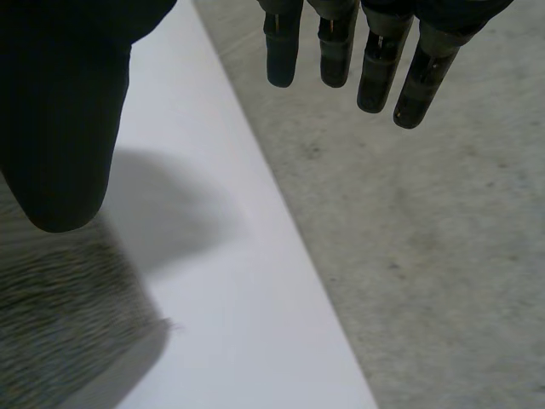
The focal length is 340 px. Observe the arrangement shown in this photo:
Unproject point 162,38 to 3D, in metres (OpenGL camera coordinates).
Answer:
(-0.139, 0.211, -0.433)

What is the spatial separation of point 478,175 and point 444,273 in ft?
0.456

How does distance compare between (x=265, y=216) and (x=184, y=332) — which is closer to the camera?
(x=184, y=332)

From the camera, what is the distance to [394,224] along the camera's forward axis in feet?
1.551

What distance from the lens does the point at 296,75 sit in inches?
19.88

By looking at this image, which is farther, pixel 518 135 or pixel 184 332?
pixel 518 135

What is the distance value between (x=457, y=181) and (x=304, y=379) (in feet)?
1.045

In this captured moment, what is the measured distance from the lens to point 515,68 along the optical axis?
0.417 metres

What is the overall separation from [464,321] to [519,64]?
1.114 feet

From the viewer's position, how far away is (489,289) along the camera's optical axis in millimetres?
439

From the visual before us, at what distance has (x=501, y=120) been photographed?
425mm

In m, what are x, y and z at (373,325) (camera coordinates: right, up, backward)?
(0.152, -0.181, -0.490)

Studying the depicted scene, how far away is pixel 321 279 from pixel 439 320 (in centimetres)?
17.1

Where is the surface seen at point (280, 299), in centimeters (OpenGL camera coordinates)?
(1.4, -11.9, -40.8)

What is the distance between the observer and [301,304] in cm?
43.9

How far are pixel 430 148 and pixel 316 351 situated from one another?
308 millimetres

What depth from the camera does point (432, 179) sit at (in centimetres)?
45.4

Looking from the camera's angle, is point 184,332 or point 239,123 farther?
point 239,123

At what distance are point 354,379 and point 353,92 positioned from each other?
41.1 cm

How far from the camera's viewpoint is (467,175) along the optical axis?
44.0 cm

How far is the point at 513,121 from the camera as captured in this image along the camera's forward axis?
420mm
